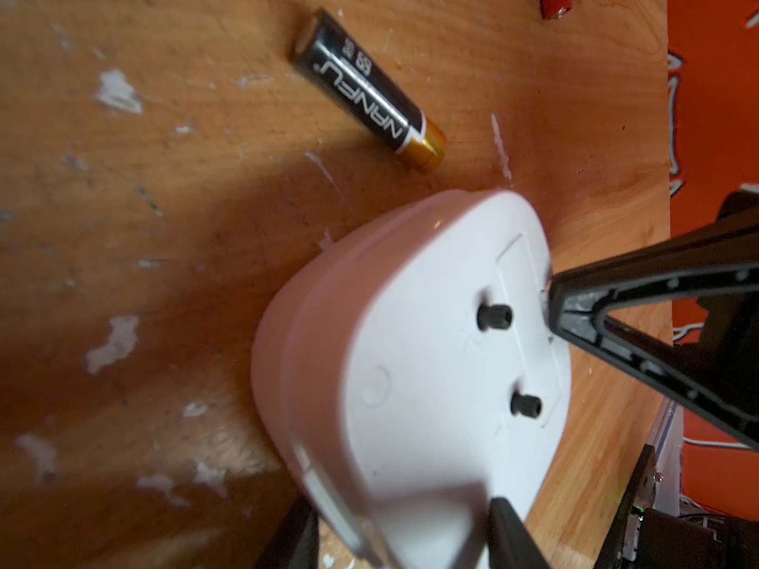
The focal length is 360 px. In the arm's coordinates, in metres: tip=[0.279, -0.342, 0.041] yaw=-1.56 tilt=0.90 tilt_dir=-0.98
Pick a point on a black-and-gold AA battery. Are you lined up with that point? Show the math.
Black-and-gold AA battery: pixel (328, 57)
Where the gripper would land if it went straight down: (412, 516)
Error right in the image: about -0.018 m
Error up in the image: about 0.107 m
Image right, in the arm's axes = (cos(yaw), sin(yaw)) = (cos(-1.56), sin(-1.56)) = (0.011, -1.000)
Image up, in the arm's axes = (-sin(yaw), cos(yaw)) = (1.000, 0.011)
Move = error right * image right + error up * image up = -0.018 * (0.011, -1.000) + 0.107 * (1.000, 0.011) = (0.107, 0.019) m
Goal = tip + move = (0.279, -0.342) + (0.107, 0.019) = (0.386, -0.323) m
Length of the move = sqrt(0.107^2 + 0.019^2) = 0.109 m
Lined up (within 0.02 m)? 0.109 >= 0.02, so no
